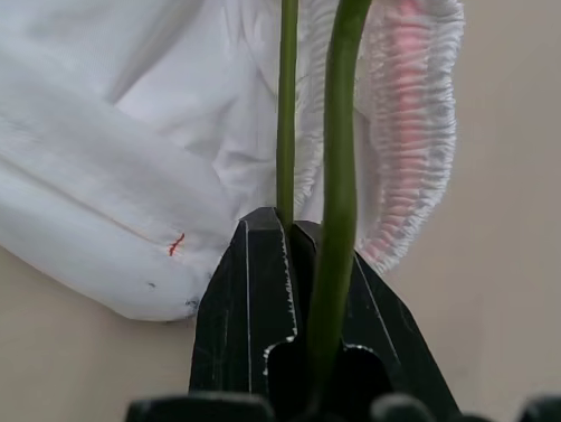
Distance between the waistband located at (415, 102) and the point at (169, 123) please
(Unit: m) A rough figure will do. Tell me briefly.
~0.07 m
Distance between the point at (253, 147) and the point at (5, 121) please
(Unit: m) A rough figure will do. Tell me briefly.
~0.06 m
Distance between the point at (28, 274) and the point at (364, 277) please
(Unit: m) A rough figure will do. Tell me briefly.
~0.09 m
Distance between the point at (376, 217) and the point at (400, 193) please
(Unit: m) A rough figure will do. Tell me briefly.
~0.01 m
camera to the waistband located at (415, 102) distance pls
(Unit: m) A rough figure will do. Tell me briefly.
Close to 0.11 m.
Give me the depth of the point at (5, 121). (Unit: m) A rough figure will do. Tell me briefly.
It's 0.11 m away.
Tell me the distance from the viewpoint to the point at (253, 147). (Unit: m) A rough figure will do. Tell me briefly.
Roughly 0.12 m.
